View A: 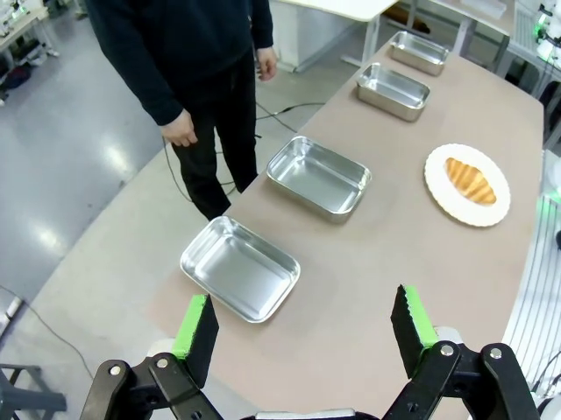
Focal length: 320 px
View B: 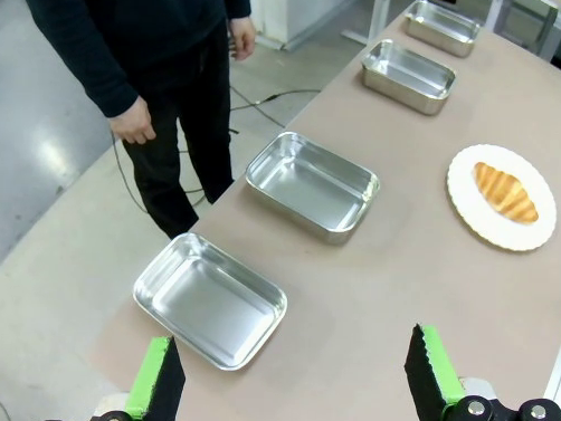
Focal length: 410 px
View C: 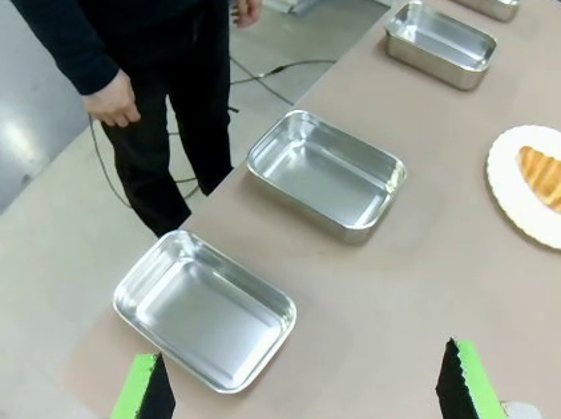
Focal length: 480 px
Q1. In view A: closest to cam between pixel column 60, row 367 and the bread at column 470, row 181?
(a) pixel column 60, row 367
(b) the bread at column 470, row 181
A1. (b) the bread at column 470, row 181

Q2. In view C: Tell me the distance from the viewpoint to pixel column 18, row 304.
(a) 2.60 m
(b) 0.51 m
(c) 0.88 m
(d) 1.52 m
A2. (d) 1.52 m

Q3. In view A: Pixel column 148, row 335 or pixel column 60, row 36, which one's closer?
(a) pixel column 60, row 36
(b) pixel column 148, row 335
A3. (b) pixel column 148, row 335

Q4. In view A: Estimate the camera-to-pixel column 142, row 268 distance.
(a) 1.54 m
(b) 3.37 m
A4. (a) 1.54 m

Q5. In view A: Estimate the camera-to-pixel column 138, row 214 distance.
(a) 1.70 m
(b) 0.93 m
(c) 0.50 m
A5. (a) 1.70 m

